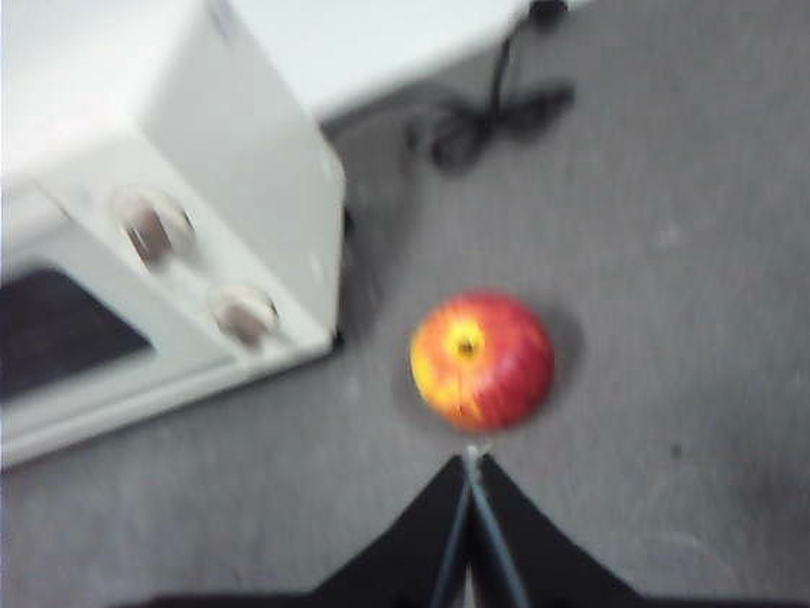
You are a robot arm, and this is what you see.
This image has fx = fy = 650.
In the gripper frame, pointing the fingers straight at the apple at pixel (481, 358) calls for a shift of 5 mm right and 52 mm down.
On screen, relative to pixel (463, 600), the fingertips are higher.
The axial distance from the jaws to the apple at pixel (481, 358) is 187 mm.
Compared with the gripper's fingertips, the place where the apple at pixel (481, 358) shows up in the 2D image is higher.
